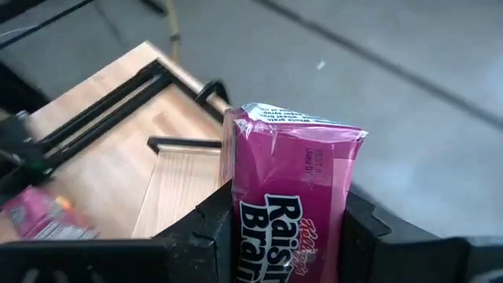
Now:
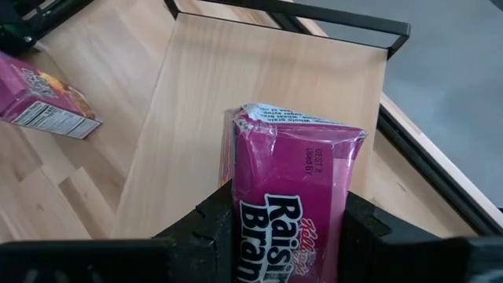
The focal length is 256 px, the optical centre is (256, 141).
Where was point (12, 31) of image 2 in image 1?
[35, 168]
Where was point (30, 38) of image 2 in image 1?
[48, 171]
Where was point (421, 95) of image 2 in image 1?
[391, 171]
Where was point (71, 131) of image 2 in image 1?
hidden
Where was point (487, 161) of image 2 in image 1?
[470, 226]
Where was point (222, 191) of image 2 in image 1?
on the gripper
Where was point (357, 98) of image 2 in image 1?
hidden
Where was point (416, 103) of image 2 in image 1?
[389, 178]
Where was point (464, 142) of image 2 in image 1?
[442, 210]
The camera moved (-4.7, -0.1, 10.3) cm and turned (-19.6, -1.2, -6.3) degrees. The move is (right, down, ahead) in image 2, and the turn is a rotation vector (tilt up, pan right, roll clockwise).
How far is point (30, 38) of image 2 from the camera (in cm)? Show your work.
Match in image 1: (48, 171)
Lens distortion: small
With the camera's turn undone = (48, 171) rotated by (19.6, 1.2, 6.3) degrees = (53, 59)
Shift in x = 53 − 30 = 23 px
Pixels from centre = 53 − 256 = -203 px
Depth = (focal length × move right − pixels from centre × move ahead) ÷ shift = (256 × (-4.7) − (-203) × 10.3) ÷ 23 = (-1203.2 − (-2090.9)) ÷ 23 = 887.7 ÷ 23 = 38.6 cm
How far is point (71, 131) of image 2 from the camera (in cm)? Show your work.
Match in image 1: hidden, so can't triangulate
Depth ≈ 34.1 cm
